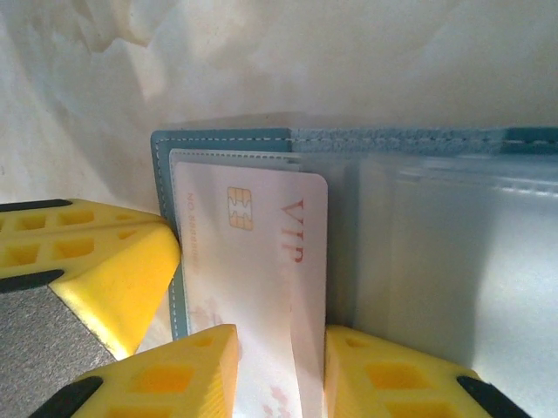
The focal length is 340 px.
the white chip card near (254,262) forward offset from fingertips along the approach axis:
1.2 centimetres.
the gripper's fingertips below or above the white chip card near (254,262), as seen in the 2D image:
Below.
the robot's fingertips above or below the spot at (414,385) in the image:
Above.
